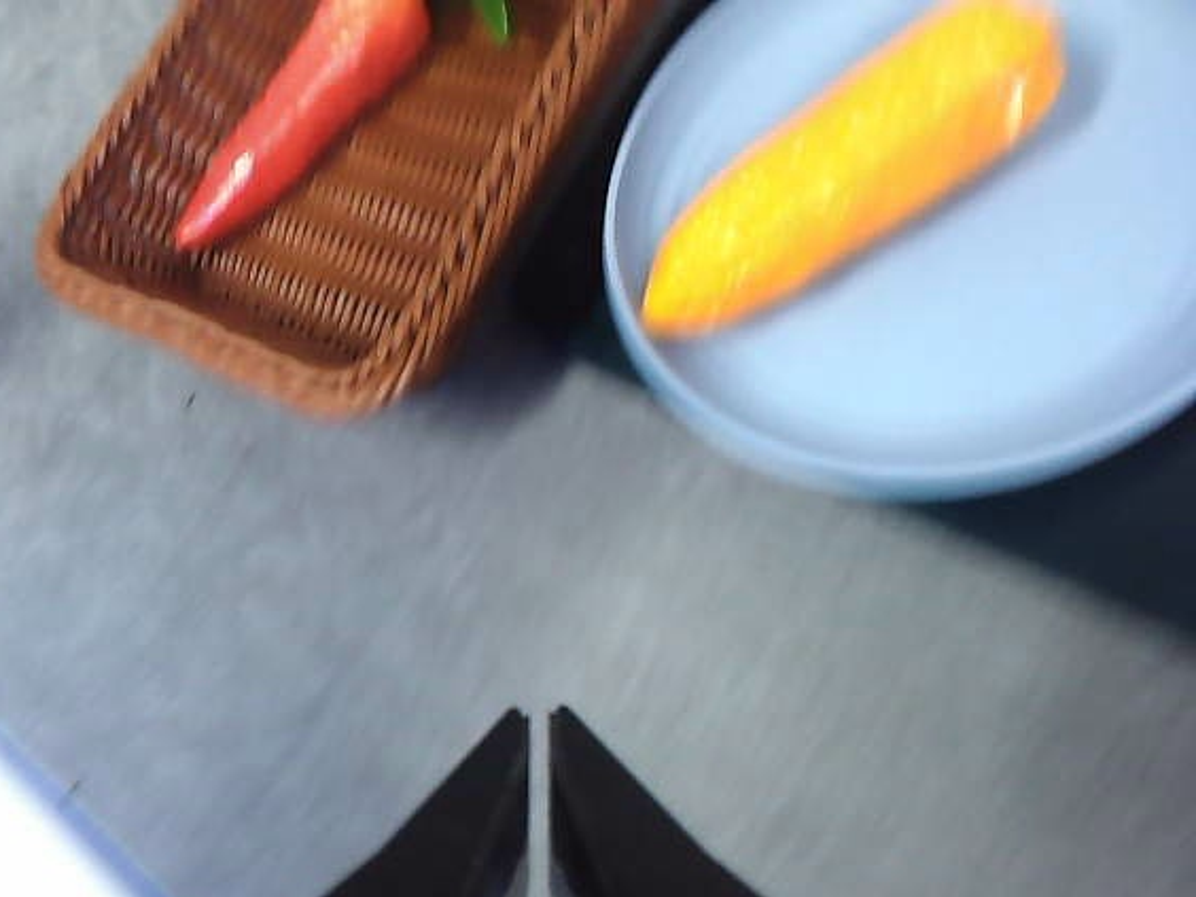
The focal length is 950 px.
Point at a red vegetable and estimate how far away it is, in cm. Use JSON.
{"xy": [359, 43], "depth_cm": 36.8}
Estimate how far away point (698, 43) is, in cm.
32.7
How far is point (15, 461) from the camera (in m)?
0.430
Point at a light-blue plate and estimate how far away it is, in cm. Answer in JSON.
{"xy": [1010, 340], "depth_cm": 28.4}
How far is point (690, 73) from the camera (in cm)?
32.8
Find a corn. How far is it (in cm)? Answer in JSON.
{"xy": [938, 104], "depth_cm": 27.0}
